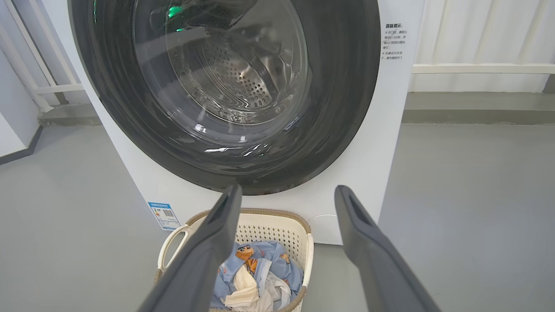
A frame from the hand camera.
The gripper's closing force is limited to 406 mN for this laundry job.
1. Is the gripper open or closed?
It is open
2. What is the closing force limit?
The closing force limit is 406 mN.
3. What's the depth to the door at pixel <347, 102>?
Approx. 31.9 cm.
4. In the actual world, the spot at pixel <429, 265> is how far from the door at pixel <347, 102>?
Approx. 44.3 cm.
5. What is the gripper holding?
The gripper is not holding anything.
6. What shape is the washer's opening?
Round
